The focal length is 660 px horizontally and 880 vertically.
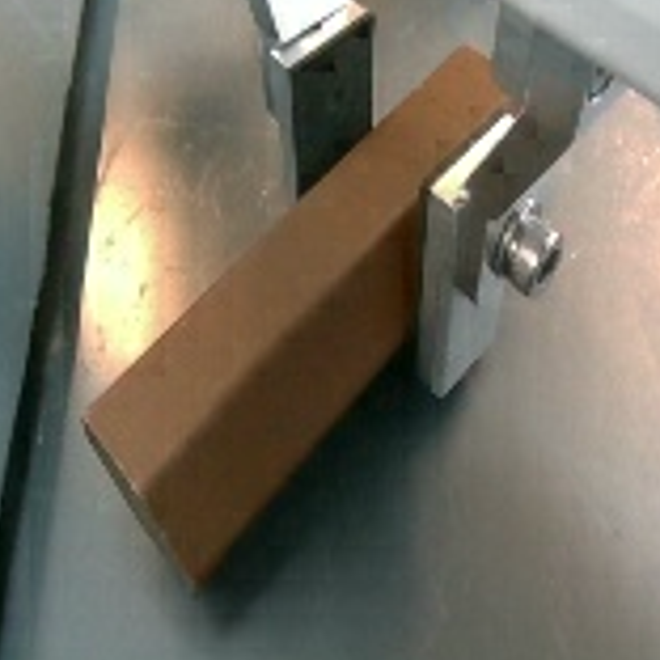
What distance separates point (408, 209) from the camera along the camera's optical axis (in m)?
0.133

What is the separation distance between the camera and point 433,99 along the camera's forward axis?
0.149m

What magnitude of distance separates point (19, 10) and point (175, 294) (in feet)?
0.276

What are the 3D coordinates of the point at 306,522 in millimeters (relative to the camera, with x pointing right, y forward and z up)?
(-5, 136, -30)

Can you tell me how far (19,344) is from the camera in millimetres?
151

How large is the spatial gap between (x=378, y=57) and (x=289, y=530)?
0.124 m

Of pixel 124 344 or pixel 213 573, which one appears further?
pixel 124 344

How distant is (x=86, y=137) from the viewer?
0.671 ft

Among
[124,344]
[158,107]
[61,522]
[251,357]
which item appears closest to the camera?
[251,357]

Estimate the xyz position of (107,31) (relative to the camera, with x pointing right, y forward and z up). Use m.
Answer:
(-0.074, 0.232, 0.075)

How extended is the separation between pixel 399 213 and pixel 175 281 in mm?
67

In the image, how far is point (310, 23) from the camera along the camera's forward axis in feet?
0.477

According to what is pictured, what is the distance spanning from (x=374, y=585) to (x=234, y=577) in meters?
0.028

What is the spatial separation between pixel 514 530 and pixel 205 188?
11.0cm

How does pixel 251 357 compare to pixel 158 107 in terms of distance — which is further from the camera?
pixel 158 107

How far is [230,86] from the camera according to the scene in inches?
8.30

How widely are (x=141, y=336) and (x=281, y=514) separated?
53mm

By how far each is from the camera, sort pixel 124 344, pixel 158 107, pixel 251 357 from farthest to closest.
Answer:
pixel 158 107 > pixel 124 344 > pixel 251 357

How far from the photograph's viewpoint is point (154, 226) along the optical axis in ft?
0.601

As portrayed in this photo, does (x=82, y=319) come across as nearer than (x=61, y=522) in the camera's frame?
No

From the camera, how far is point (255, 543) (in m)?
0.134

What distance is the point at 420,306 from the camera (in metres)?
0.138

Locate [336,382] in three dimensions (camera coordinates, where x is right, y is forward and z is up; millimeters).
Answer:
(1, 135, -8)
